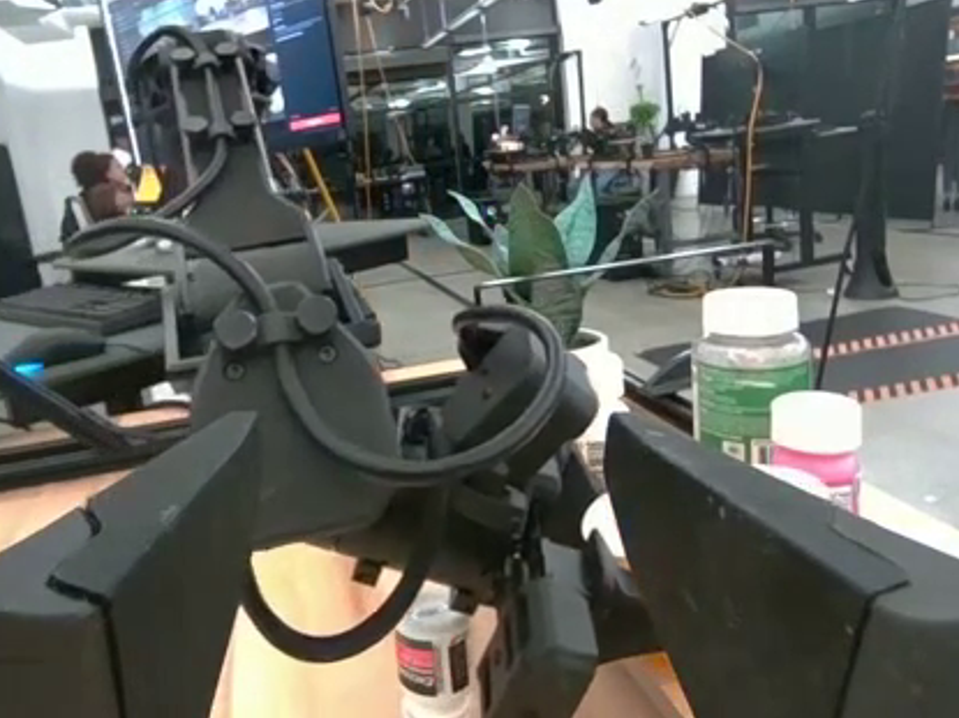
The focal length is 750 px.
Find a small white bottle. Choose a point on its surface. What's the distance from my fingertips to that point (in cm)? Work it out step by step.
Where the fingertips would meet: at (444, 438), depth ≈ 10.9 cm
Small white bottle: at (435, 675), depth ≈ 32.2 cm
Ahead = object depth − fingertip depth = 32.2 − 10.9 = 21.3 cm
Right of the fingertips ≈ 1.7 cm
Down from the fingertips ≈ 14.0 cm
Total distance = √(ahead² + right² + down²) = √(21.3² + 1.7² + 14.0²) = 25.5 cm
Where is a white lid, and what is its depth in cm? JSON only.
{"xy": [816, 414], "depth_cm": 34.9}
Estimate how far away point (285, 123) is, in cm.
117.7
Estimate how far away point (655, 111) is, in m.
4.597
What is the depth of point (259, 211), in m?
0.330
